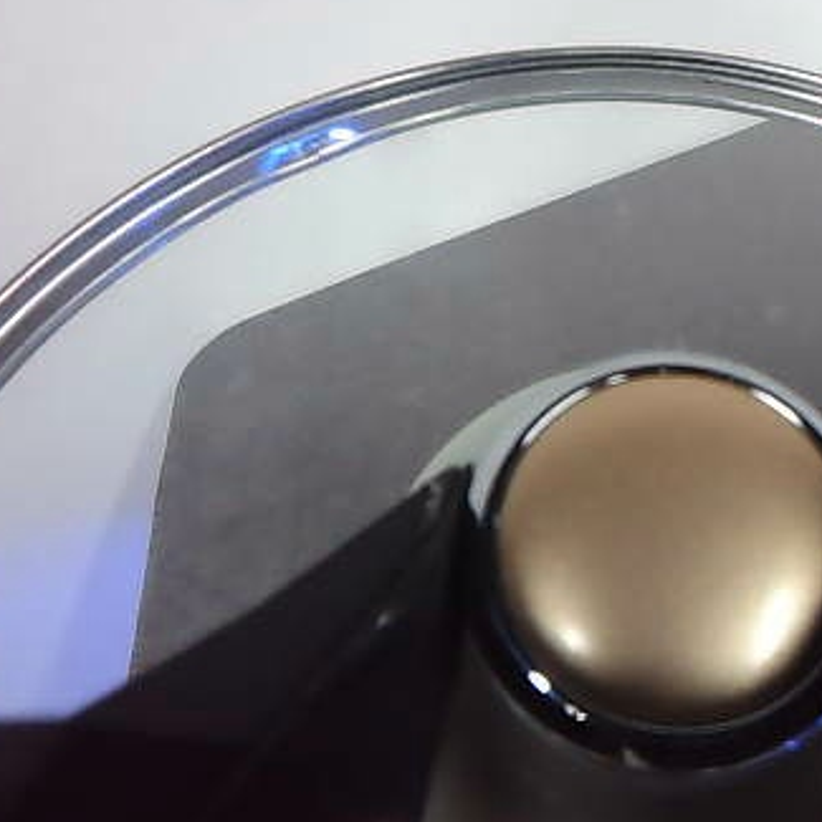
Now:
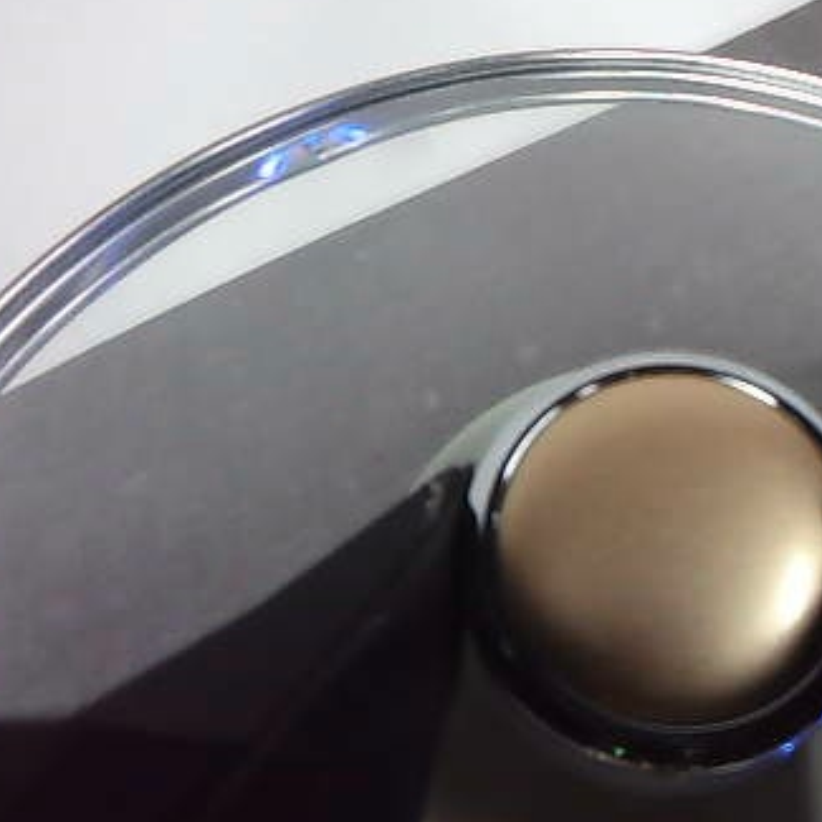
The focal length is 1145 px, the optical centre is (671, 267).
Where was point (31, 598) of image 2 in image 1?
[320, 484]
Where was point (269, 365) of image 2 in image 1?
[535, 300]
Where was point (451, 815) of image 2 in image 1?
moved
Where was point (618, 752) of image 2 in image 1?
moved
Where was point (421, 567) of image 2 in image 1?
on the gripper
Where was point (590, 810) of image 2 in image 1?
moved
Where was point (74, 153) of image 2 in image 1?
hidden
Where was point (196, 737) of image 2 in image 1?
on the gripper
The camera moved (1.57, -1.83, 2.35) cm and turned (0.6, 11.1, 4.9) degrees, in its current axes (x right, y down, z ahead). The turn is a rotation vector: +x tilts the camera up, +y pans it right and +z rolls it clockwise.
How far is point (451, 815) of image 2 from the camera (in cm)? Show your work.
Same point in image 1: it moved, so can't triangulate
Depth ≈ 12.9 cm
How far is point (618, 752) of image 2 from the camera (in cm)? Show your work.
Same point in image 1: it moved, so can't triangulate
Depth ≈ 11.7 cm
